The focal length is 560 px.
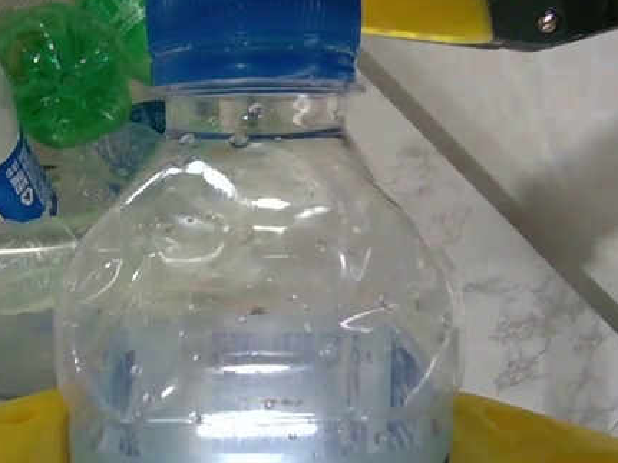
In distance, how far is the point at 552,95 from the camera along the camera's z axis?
2.136ft

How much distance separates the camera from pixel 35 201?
0.218 m

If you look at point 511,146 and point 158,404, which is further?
point 511,146

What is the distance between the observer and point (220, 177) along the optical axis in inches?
3.29

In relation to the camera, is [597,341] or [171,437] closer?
[171,437]

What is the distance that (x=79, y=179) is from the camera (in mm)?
256

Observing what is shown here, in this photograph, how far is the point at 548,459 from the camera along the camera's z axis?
7.2 cm

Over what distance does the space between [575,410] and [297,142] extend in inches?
23.01

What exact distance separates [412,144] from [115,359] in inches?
26.06

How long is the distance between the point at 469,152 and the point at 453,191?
3.97 inches

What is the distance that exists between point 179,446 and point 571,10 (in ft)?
0.438

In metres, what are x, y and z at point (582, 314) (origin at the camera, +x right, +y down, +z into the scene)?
(0.301, 0.092, 0.646)

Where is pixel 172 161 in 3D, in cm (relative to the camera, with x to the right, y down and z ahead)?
(-2.1, -1.1, 8.7)

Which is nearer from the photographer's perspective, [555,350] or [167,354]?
[167,354]

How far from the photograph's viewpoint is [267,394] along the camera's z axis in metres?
0.071

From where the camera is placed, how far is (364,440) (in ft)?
0.235

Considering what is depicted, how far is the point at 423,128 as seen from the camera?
0.753 metres
